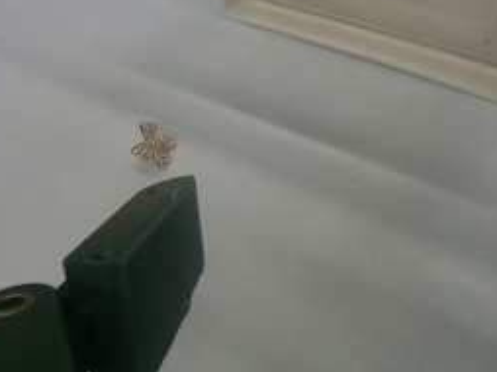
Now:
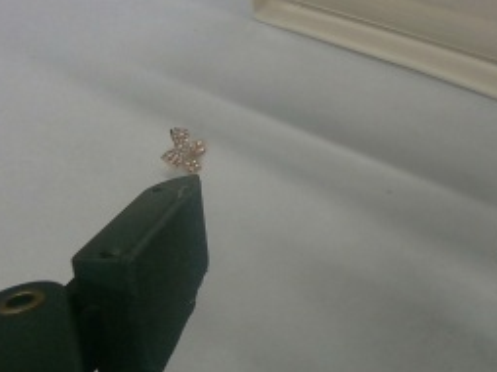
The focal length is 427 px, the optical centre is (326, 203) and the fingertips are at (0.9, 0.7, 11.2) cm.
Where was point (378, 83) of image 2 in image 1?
[347, 77]
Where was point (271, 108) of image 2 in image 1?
[241, 103]
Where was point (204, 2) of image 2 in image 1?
[176, 1]
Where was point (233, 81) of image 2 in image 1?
[204, 77]
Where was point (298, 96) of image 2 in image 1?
[268, 91]
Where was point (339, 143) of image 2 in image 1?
[309, 137]
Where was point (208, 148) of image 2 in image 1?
[178, 143]
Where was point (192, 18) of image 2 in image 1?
[165, 16]
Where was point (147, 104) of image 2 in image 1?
[118, 101]
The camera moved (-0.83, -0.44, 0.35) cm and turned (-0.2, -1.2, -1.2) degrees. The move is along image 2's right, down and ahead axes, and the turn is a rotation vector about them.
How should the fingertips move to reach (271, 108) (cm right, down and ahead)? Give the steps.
Match in image 1: (241, 103)
Lens distortion: small
Without the rotation = (241, 103) rotated by (0.2, 1.2, 1.2) degrees = (252, 100)
Shift in x = 252 - 271 = -19 px
Pixels from centre = 252 - 326 = -74 px
Depth = (focal length * move right - pixels from centre * move ahead) / shift = (427 * (-0.83) - (-74) * 0.35) / (-19) = (-354.41 - (-25.9)) / (-19) = -328.51 / (-19) = 17.3 cm
Right of the camera = (x - centre x) * depth / focal length = (271 - 326) * 17.3 / 427 = -2.2 cm
Down from the camera = (y - centre y) * depth / focal length = (108 - 203) * 17.3 / 427 = -3.8 cm
Offset = (right, down, depth) - fingertips = (-2.2, -3.8, 17.3) - (0.9, 0.7, 11.2) = (-3.1, -4.5, 6.1) cm
Between the fingers? no
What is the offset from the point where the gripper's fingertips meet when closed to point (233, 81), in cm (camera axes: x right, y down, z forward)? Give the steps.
Match in image 1: (204, 77)
Lens distortion: small
Without the rotation = (204, 77) rotated by (0.2, 1.2, 1.2) degrees = (216, 74)
Shift in x = 216 - 233 = -17 px
Pixels from centre = 216 - 326 = -110 px
Depth = (focal length * move right - pixels from centre * move ahead) / shift = (427 * (-0.83) - (-110) * 0.35) / (-17) = (-354.41 - (-38.5)) / (-17) = -315.91 / (-17) = 18.6 cm
Right of the camera = (x - centre x) * depth / focal length = (233 - 326) * 18.6 / 427 = -4.1 cm
Down from the camera = (y - centre y) * depth / focal length = (81 - 203) * 18.6 / 427 = -5.3 cm
Offset = (right, down, depth) - fingertips = (-4.1, -5.3, 18.6) - (0.9, 0.7, 11.2) = (-5.0, -6.0, 7.4) cm
Between the fingers? no
